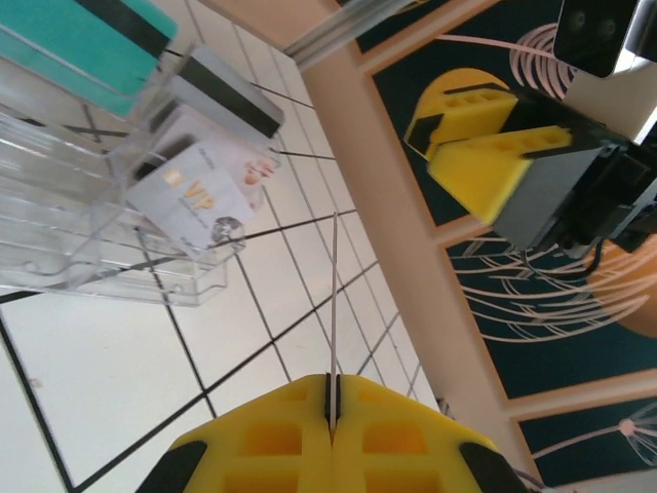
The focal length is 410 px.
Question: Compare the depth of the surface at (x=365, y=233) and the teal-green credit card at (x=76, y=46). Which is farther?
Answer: The surface at (x=365, y=233) is more distant.

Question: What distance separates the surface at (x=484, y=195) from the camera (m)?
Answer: About 0.183 meters from the camera.

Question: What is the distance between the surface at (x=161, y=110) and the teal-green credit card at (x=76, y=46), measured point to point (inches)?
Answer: It's about 1.9 inches.

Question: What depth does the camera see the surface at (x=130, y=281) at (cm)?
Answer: Looks like 26.5 centimeters.

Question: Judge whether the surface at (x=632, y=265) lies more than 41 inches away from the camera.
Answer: No.

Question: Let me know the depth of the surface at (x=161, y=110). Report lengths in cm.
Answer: That's 21.9 centimeters.

